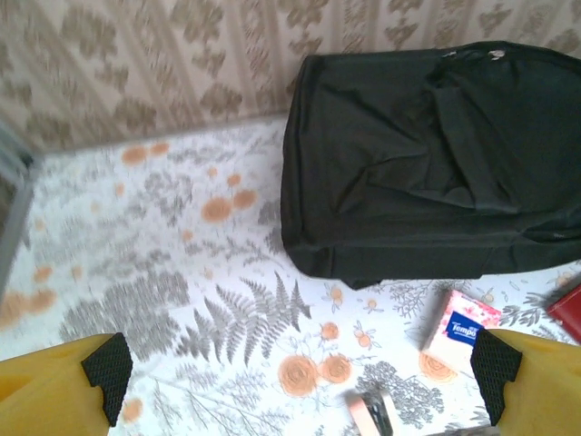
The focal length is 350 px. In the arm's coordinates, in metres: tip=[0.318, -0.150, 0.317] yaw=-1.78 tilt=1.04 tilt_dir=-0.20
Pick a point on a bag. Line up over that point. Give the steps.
Bag: at (432, 167)
Where the gripper would land: (306, 423)
Gap right in the image ≈ 0.142 m
Gap up in the image ≈ 0.228 m
Image right, in the arm's axes = (cos(yaw), sin(yaw)) = (cos(-1.78), sin(-1.78)) = (-0.208, -0.978)
Image up, in the arm's axes = (-sin(yaw), cos(yaw)) = (0.978, -0.208)
Move = gap right * image right + gap up * image up = 0.142 * (-0.208, -0.978) + 0.228 * (0.978, -0.208) = (0.193, -0.186) m
Goal = tip + move = (0.318, -0.150) + (0.193, -0.186) = (0.511, -0.336) m
Distance to move = sqrt(0.193^2 + (-0.186)^2) = 0.268 m
Already lined up (within 0.02 m)? 0.268 >= 0.02, so no
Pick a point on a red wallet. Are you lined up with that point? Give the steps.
Red wallet: at (566, 311)
Where the gripper would land: (306, 423)
Gap right in the image ≈ 0.277 m
Gap up in the image ≈ 0.098 m
Image right, in the arm's axes = (cos(yaw), sin(yaw)) = (cos(-1.78), sin(-1.78)) = (-0.208, -0.978)
Image up, in the arm's axes = (-sin(yaw), cos(yaw)) = (0.978, -0.208)
Move = gap right * image right + gap up * image up = 0.277 * (-0.208, -0.978) + 0.098 * (0.978, -0.208) = (0.038, -0.291) m
Goal = tip + move = (0.318, -0.150) + (0.038, -0.291) = (0.356, -0.441) m
Distance to move = sqrt(0.038^2 + (-0.291)^2) = 0.293 m
Lined up (within 0.02 m)? 0.293 >= 0.02, so no
